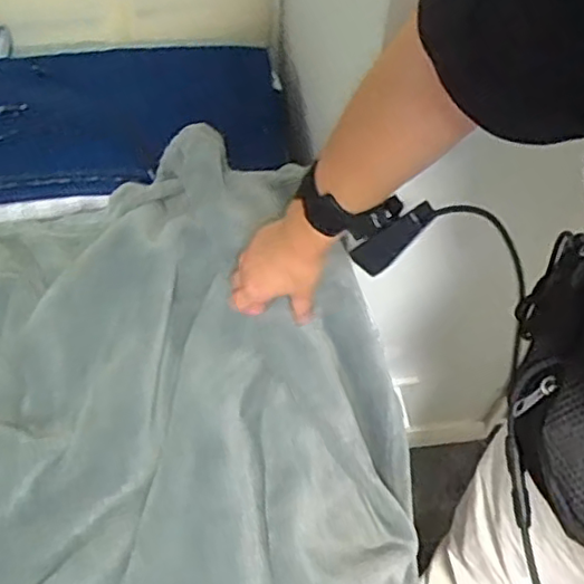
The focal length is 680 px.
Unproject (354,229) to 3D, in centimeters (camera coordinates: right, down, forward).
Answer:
(4.9, -4.9, 53.7)

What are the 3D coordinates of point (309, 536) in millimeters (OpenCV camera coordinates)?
(15, 220, 637)

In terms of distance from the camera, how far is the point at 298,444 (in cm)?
66.8

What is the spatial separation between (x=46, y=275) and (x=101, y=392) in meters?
0.171

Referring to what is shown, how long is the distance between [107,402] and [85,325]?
0.083 metres

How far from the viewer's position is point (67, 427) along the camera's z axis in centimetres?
67.5

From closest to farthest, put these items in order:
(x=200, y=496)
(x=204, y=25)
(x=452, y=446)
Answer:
1. (x=200, y=496)
2. (x=204, y=25)
3. (x=452, y=446)

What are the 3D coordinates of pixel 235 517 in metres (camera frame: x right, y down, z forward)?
(-0.055, 0.215, 0.667)

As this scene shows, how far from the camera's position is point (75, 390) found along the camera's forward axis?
0.686 meters

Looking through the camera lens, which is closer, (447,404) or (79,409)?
(79,409)

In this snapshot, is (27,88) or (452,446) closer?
(27,88)

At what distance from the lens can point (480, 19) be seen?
0.321 m

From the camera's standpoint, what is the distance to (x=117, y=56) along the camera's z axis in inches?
39.12

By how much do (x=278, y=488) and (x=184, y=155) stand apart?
0.382 metres

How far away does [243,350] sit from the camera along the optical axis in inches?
28.25

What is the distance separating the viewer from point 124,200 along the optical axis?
744 millimetres

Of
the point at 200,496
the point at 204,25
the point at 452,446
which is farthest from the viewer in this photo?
the point at 452,446

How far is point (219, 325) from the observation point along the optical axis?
2.376ft

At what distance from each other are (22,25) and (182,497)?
810 mm

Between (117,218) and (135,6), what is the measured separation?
532 millimetres

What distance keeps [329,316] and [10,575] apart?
0.382m

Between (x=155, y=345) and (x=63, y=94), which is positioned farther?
(x=63, y=94)

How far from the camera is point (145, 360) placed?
2.326 feet
